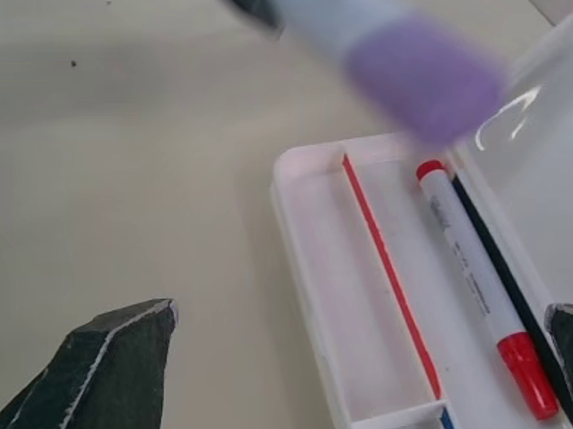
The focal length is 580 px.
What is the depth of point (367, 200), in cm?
27.5
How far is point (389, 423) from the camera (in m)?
0.216
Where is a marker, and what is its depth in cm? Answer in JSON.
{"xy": [515, 342], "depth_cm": 22.3}
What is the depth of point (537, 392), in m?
0.214
